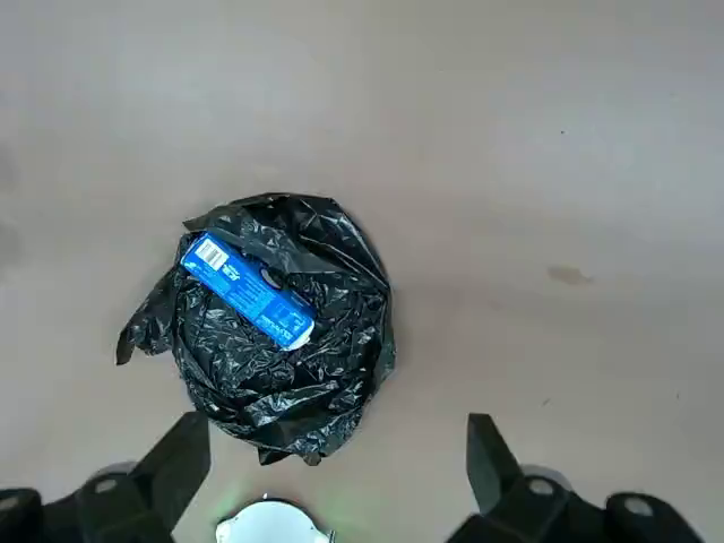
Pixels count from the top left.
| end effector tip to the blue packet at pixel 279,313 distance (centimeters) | 42.0 |
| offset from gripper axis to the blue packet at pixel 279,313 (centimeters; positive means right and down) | -10.6, 4.7 |
